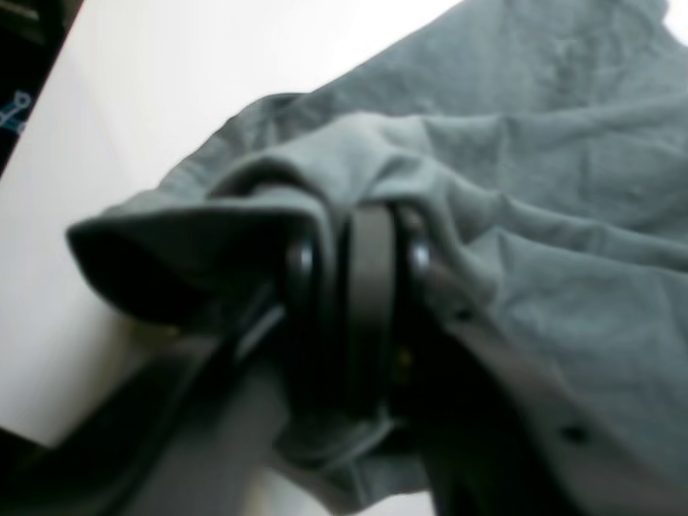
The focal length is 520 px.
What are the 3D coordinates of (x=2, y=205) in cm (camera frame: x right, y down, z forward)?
(-18.3, -2.8, 27.7)

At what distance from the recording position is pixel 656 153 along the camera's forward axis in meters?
0.24

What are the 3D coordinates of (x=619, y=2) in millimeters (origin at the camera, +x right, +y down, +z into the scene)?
(143, -132, 269)

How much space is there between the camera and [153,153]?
0.28m

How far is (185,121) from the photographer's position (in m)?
0.28

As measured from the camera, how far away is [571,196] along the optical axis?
23.7 centimetres

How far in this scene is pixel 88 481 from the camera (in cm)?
5.2

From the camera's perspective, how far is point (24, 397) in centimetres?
25.9

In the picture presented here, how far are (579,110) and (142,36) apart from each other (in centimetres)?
23.5

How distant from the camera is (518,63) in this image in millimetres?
256

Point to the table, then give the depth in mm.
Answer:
[153, 62], 288 mm

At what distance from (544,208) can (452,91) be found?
0.07 metres

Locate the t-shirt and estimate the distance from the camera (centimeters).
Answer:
[630, 253], 22.9 centimeters

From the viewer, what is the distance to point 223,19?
29.0 cm

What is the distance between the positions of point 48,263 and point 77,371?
0.06 metres

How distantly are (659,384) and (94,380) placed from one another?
26.3 centimetres
